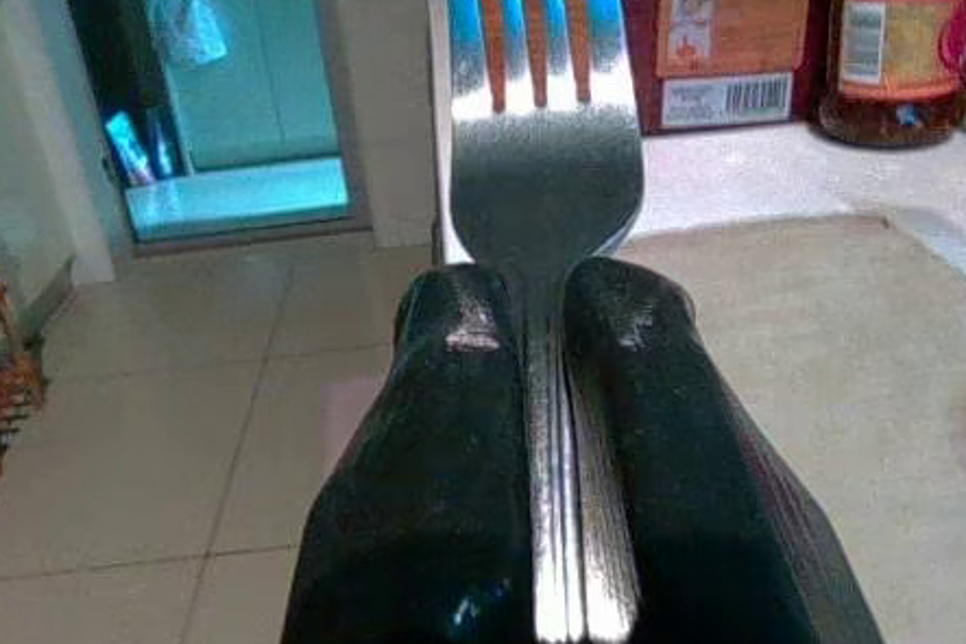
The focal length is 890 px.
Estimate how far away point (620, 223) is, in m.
0.113
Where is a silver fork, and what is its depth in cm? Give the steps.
Location: (544, 175)
Edges: (461, 238), (622, 236)
Apparent size = sqrt((622 - 461)**2 + (238 - 236)**2) = 161 px
Physical size ~ 2.0 cm
Distance from the camera = focal length * physical size / apparent size = 890 * 2.0 / 161 = 11.1 cm
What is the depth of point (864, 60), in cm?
39.1
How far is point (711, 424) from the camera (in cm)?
6.8
